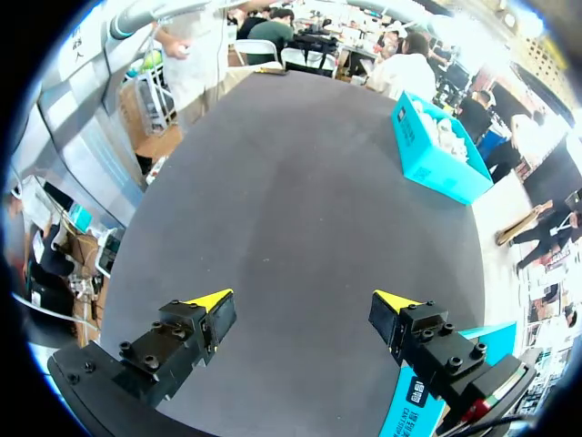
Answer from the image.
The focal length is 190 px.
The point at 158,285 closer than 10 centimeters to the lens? No
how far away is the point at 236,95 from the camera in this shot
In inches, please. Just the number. 22.3
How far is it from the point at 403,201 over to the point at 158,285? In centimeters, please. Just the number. 57.8
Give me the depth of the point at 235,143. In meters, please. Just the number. 0.446
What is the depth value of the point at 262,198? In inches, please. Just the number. 15.1
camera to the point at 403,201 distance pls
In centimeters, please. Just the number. 43.7
